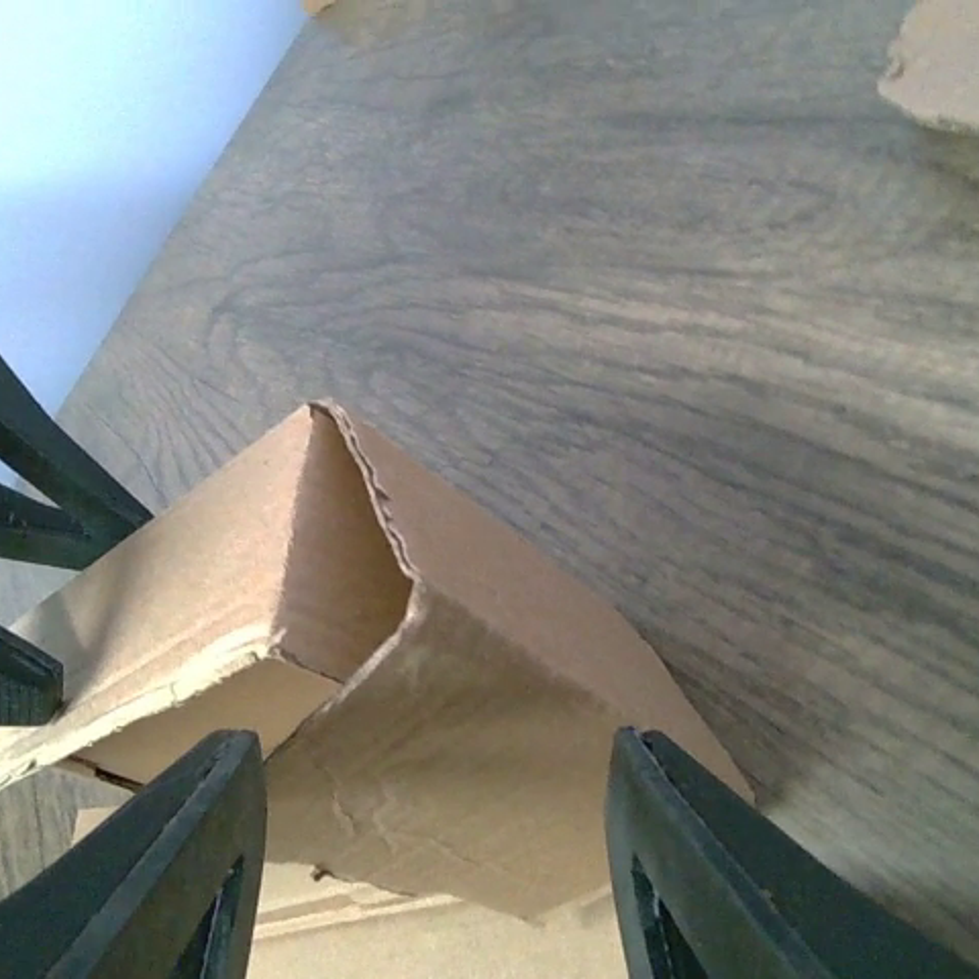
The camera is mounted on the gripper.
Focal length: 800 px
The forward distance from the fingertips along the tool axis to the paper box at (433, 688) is 1.1 cm.
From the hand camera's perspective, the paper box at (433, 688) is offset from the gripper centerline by 0.4 cm up.
